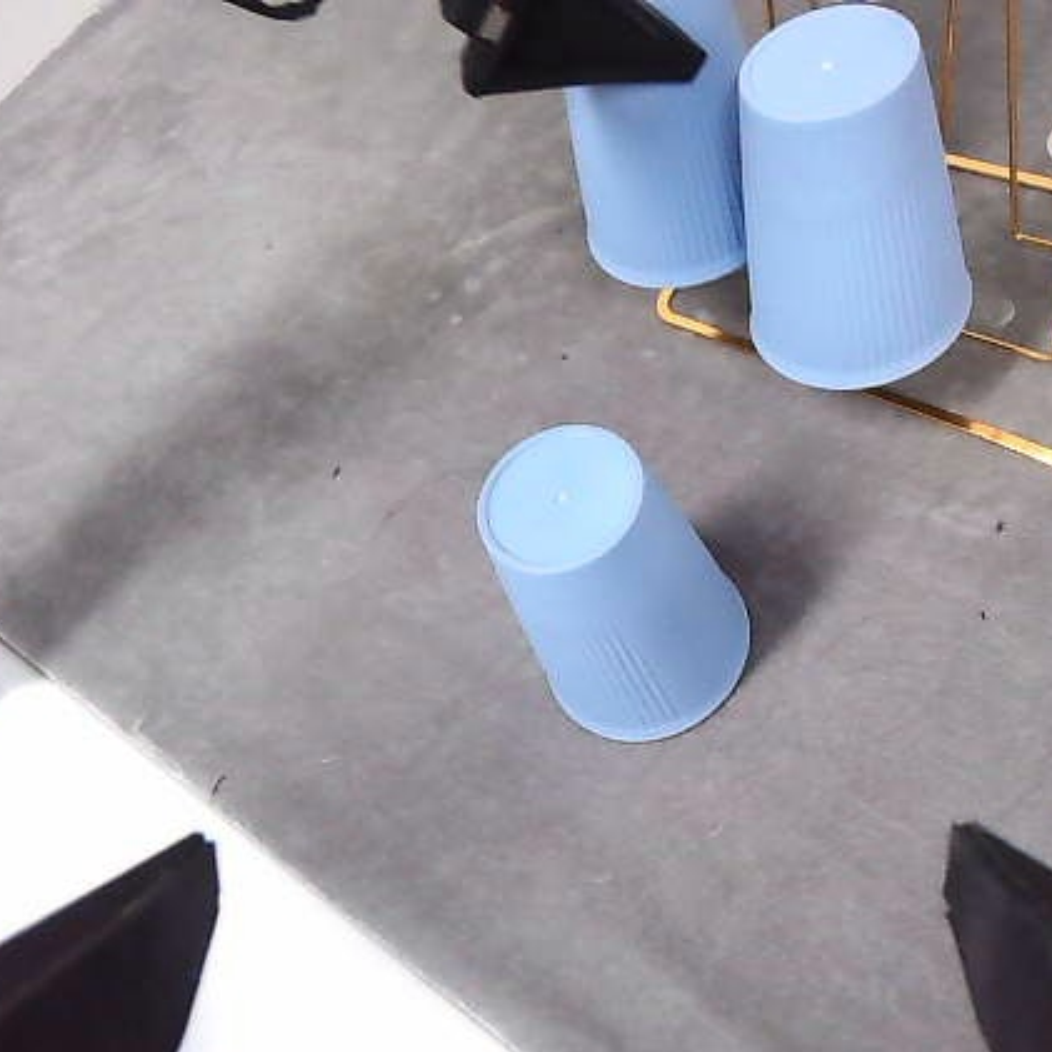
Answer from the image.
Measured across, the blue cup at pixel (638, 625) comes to 0.067 m.
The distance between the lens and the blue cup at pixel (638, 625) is 0.370 m.
